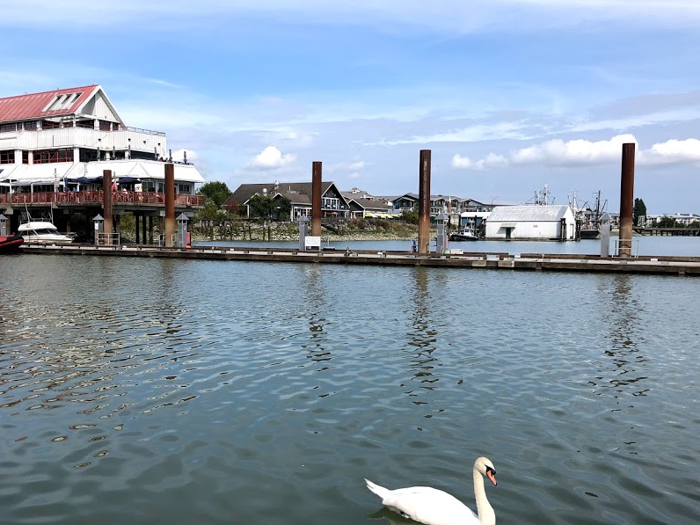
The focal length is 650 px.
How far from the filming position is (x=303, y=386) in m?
11.7

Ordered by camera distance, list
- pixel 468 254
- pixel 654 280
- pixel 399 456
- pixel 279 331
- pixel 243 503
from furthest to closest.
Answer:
pixel 468 254 → pixel 654 280 → pixel 279 331 → pixel 399 456 → pixel 243 503

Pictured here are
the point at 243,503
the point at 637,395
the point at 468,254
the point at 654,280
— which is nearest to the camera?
the point at 243,503

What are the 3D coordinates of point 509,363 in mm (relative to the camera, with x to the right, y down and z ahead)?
(3404, 2168, 13890)

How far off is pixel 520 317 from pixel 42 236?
4985 centimetres

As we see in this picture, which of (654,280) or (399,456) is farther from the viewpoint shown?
(654,280)

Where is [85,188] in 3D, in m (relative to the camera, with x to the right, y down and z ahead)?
(-25.04, -6.98, 60.64)

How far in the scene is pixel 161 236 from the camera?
68010mm

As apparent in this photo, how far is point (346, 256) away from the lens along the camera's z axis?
143 ft

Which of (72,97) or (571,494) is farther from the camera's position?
(72,97)

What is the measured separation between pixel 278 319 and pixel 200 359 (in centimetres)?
595

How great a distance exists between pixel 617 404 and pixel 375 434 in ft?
14.8

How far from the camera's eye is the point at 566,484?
7706 mm

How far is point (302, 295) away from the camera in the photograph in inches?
1027

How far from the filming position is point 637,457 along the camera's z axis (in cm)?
860

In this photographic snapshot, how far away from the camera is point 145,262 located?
45.5 meters

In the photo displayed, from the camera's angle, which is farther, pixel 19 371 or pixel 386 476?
pixel 19 371

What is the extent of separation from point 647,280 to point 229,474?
31.0 m

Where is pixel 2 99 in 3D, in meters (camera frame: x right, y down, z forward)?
(-41.19, -19.24, 75.77)

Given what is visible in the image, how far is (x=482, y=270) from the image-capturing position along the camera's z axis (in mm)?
38872

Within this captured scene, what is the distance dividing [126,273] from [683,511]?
32804mm

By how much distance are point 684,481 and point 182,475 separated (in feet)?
19.9

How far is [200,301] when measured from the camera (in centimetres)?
2385
